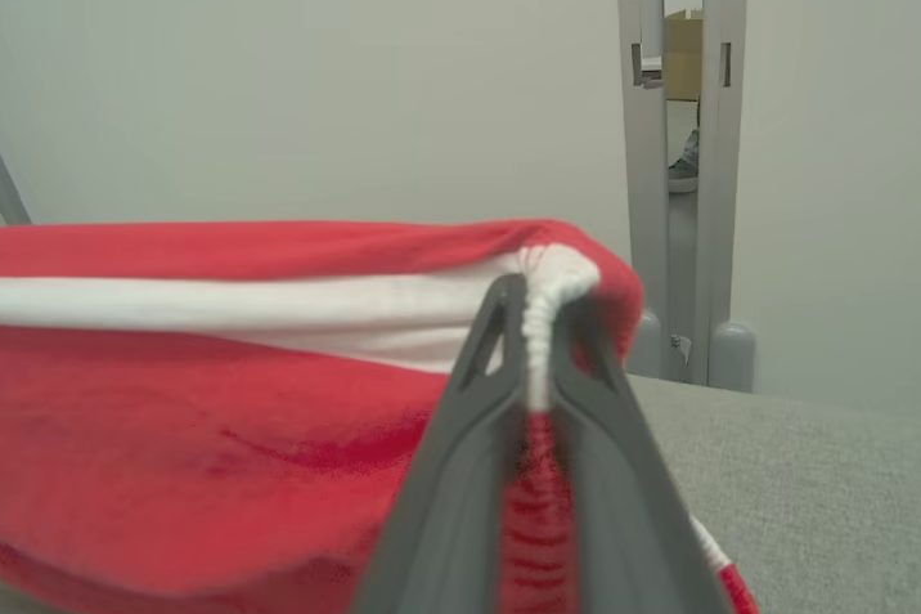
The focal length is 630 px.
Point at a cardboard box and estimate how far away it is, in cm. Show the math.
Position in the image: (681, 50)
Opposite edges: (680, 101), (683, 12)
Size in the image = √((683 − 680)² + (101 − 12)²) = 89 px
Actual size ≈ 7.1 cm
Depth = focal length × actual size / size in the image = 630 × 7.1 / 89 = 50.3 cm
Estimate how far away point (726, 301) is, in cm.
59.3
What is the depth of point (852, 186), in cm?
51.2
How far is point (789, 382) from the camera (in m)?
0.601
